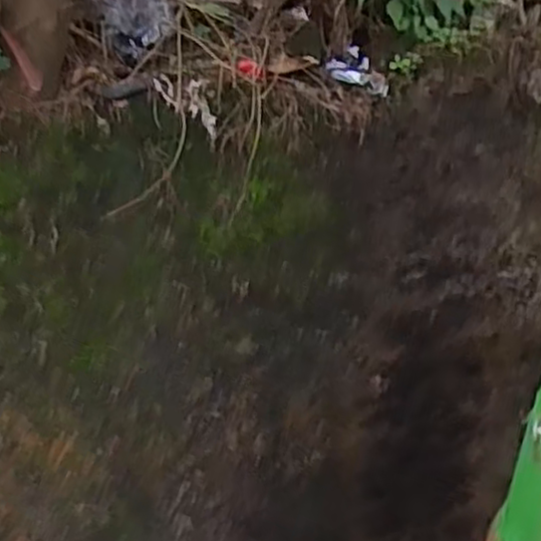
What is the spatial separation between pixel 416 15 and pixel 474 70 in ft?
0.476

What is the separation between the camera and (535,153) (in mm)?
1529

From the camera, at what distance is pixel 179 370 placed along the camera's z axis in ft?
4.038

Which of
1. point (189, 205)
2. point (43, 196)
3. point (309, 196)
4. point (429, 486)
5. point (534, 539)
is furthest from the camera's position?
point (429, 486)

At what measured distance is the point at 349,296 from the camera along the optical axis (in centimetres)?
138.1

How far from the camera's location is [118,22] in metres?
1.162

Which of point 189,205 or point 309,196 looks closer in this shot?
point 189,205

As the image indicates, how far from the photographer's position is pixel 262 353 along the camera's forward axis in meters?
1.316

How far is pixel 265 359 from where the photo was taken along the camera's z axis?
132.2 cm

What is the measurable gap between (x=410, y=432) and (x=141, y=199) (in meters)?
0.798

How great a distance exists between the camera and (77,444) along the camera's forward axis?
3.826ft

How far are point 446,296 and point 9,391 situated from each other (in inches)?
34.30

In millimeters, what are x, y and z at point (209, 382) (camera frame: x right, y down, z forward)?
(-107, 197, 1270)

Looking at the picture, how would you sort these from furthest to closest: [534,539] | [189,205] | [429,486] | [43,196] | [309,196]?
[429,486], [309,196], [189,205], [43,196], [534,539]

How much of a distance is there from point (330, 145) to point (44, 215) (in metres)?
0.506

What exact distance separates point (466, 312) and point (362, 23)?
60.6 centimetres

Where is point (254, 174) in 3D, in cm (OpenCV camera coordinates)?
(-2.8, -15.6, 122.3)

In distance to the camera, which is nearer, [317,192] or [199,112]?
[199,112]

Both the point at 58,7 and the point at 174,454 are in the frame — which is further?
the point at 174,454

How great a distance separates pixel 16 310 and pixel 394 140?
2.395ft

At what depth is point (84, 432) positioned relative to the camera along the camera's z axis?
1.169 meters

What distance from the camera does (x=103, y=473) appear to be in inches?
47.28

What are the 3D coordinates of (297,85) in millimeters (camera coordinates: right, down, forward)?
(42, -307, 1260)
